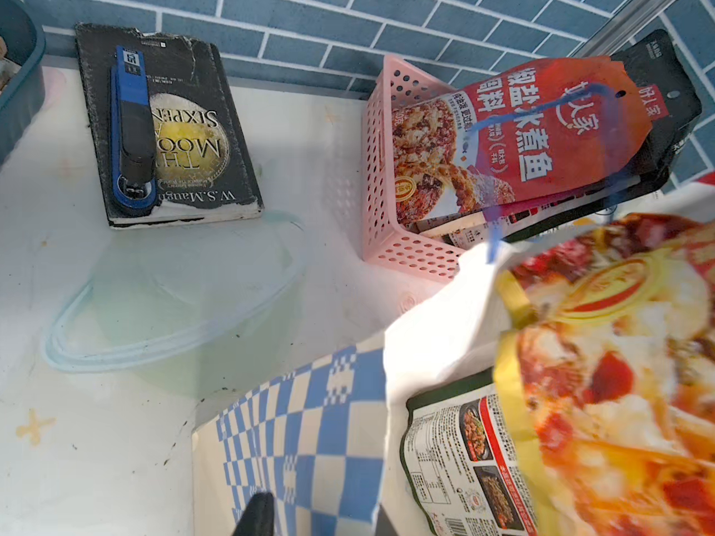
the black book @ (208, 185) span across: 6 inches
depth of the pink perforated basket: 17 inches
